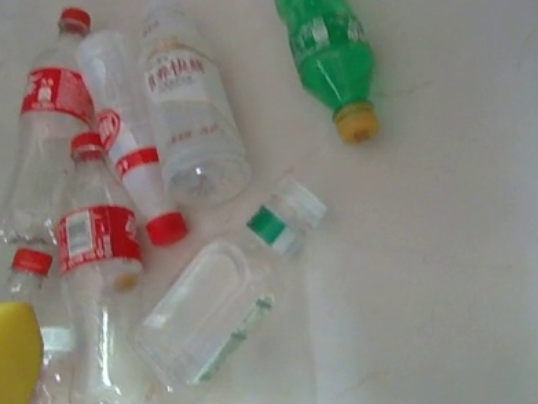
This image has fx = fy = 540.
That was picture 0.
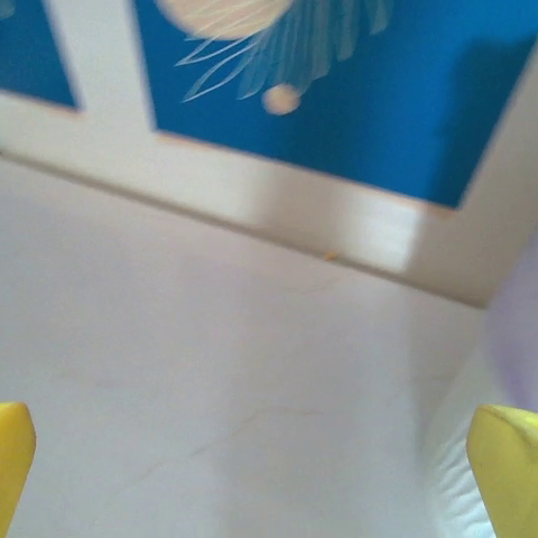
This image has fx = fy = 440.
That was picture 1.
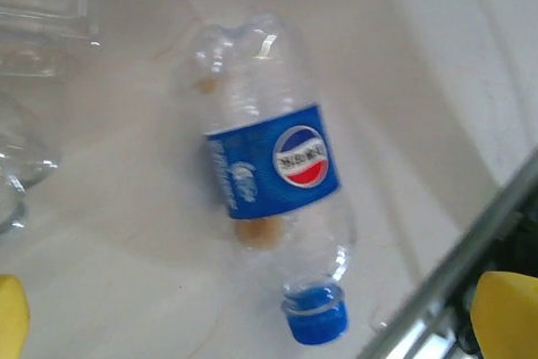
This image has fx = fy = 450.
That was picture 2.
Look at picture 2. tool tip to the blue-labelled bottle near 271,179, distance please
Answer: approximately 10.0 centimetres
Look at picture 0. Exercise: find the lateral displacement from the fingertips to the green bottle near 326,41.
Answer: 1.6 centimetres to the right
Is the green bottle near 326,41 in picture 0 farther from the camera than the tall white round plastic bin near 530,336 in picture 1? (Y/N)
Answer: Y
